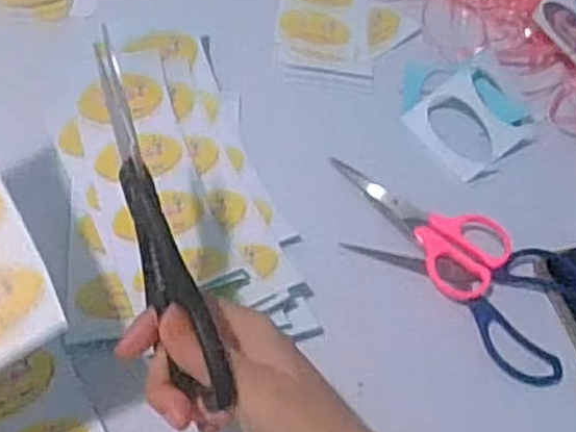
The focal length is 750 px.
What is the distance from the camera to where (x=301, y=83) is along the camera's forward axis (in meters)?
0.614

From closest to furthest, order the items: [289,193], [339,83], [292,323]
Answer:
[292,323]
[289,193]
[339,83]

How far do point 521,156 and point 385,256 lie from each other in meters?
0.156

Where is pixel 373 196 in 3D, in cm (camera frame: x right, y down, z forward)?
(6.4, -1.7, 57.5)

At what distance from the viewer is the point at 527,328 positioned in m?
0.544

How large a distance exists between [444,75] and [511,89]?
6.1 centimetres

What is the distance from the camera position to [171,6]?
2.060 ft

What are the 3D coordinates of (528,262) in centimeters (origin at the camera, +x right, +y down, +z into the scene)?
(17.4, 3.1, 56.9)

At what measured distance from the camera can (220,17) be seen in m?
0.635

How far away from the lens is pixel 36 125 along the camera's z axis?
535 mm

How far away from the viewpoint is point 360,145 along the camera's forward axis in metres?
0.597

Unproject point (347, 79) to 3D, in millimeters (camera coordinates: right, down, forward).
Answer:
(50, -116, 626)

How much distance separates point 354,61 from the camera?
25.13 inches

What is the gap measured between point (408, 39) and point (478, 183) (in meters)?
0.158

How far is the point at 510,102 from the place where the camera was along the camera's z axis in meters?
0.642

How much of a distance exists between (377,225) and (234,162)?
11.5cm

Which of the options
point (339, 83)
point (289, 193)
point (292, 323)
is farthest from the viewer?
point (339, 83)

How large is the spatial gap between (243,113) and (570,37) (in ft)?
1.028

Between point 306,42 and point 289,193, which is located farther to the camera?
point 306,42

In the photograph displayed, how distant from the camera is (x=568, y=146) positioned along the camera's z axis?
626mm

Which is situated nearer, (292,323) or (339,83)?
(292,323)

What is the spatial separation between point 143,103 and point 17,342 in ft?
0.793
